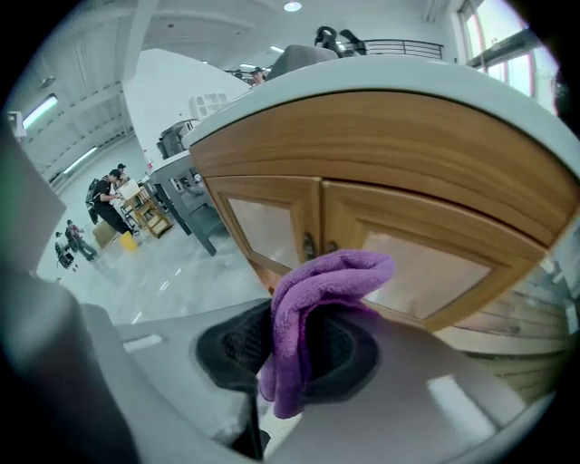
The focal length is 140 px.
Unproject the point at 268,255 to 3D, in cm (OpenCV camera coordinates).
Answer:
(-5.7, 6.1, 34.3)

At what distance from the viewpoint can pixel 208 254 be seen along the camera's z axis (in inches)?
43.04

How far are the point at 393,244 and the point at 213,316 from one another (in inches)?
6.90

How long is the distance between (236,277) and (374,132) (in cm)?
98.6

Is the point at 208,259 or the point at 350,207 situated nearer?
the point at 350,207

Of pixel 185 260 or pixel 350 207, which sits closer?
pixel 350 207

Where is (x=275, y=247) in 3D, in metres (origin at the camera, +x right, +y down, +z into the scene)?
(-0.035, 0.036, 0.296)

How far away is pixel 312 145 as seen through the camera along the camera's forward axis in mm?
115

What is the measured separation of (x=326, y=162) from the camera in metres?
0.119

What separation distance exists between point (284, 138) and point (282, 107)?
0.100ft

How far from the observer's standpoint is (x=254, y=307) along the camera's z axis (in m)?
0.085

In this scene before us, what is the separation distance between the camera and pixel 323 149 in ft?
0.370

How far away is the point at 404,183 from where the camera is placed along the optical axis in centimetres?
9.0

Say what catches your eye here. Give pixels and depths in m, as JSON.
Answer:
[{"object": "sink cabinet", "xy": [391, 149], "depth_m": 0.081}, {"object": "purple microfibre cloth", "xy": [313, 304], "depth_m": 0.081}, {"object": "small door handles", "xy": [309, 246], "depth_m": 0.206}]

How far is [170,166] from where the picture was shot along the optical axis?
0.630m

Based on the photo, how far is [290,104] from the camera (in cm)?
9.8

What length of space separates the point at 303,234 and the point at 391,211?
125 mm

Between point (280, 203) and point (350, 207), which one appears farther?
point (280, 203)
